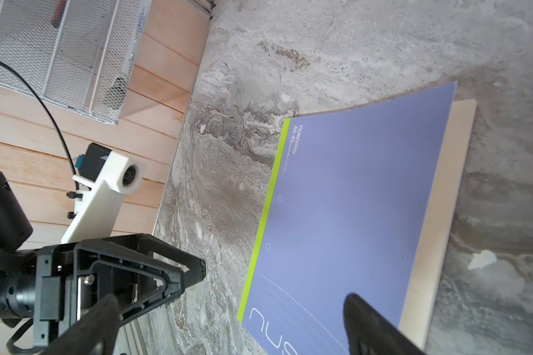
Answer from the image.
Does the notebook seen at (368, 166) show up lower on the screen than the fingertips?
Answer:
No.
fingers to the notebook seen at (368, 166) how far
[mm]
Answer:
The gap is 149 mm.
